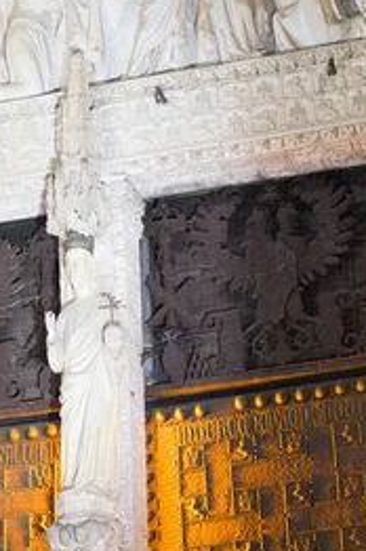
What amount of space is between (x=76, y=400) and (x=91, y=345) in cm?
35

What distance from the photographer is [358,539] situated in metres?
10.2

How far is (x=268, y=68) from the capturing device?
1126cm

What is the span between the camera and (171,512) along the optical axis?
1063 cm

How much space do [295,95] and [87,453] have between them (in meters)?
2.70

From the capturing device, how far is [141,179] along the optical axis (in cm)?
1133

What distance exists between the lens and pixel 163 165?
1124cm

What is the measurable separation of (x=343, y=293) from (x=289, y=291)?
340 mm

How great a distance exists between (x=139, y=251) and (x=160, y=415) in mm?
1124

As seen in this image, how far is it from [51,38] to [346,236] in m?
2.49

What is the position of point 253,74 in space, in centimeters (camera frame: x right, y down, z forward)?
(45, -128, 1128)

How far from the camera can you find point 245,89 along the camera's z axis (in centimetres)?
1126

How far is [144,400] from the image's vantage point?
35.8 feet

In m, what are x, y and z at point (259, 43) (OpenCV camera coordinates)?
(0.50, -1.50, 11.46)

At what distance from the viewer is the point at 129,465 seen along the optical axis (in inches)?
411

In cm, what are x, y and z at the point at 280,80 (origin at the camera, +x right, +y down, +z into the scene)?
(62, -123, 1122)

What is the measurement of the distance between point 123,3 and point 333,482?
11.9ft

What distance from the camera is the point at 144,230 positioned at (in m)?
11.5
